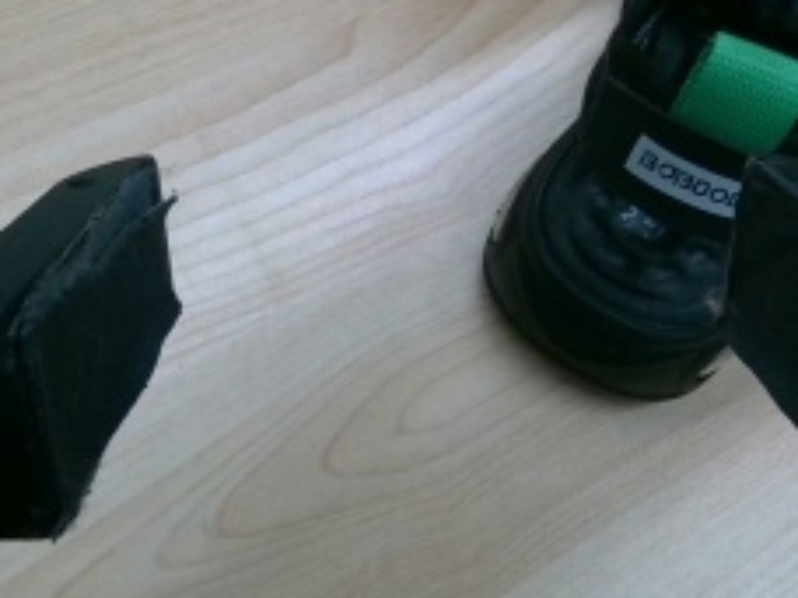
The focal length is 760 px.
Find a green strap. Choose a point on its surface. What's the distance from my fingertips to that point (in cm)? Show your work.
Where the fingertips would meet: pixel (432, 187), depth ≈ 10.8 cm
Green strap: pixel (747, 89), depth ≈ 13.6 cm
Ahead = object depth - fingertip depth = 13.6 - 10.8 = 2.8 cm
Right of the fingertips ≈ 5.8 cm
Down from the fingertips ≈ -1.9 cm
Distance = sqrt(ahead^2 + right^2 + down^2) = sqrt(2.8^2 + 5.8^2 + (-1.9)^2) = 6.7 cm
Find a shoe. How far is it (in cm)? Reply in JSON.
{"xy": [782, 5], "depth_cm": 18.3}
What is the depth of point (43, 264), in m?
0.078
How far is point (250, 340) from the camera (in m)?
0.208
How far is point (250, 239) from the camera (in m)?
0.222
